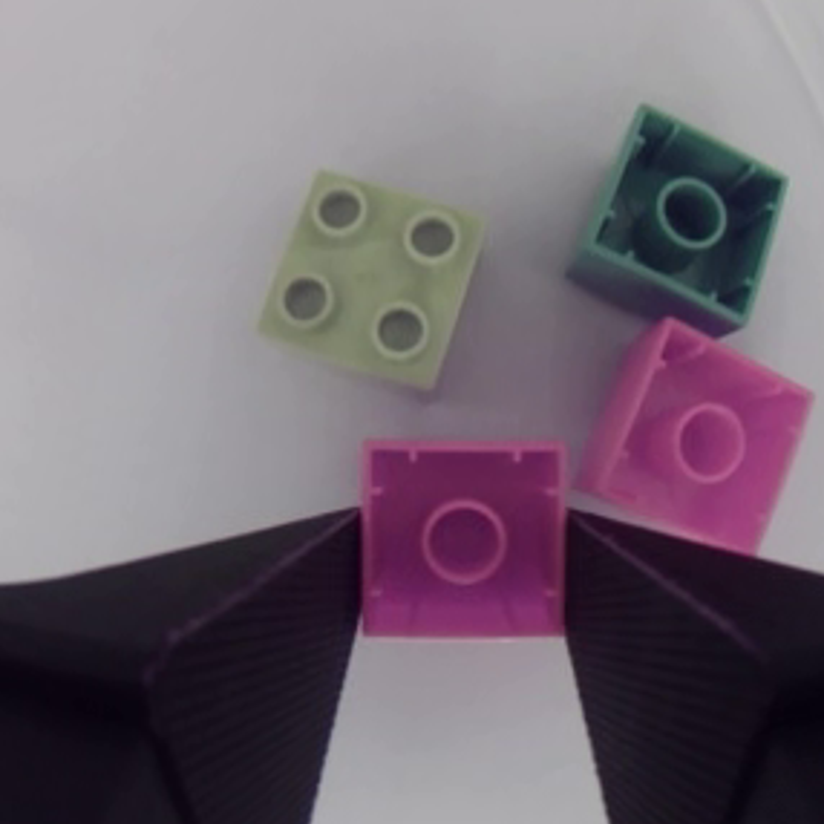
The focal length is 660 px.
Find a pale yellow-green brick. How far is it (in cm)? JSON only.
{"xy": [367, 278], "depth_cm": 10.7}
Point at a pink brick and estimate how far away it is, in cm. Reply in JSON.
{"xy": [695, 430], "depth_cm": 10.6}
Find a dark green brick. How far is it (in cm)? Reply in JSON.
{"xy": [684, 217], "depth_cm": 11.5}
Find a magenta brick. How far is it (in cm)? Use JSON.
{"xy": [459, 534], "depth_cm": 9.2}
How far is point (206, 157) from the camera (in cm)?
12.8
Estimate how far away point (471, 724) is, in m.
0.112
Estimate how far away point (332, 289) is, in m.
0.106
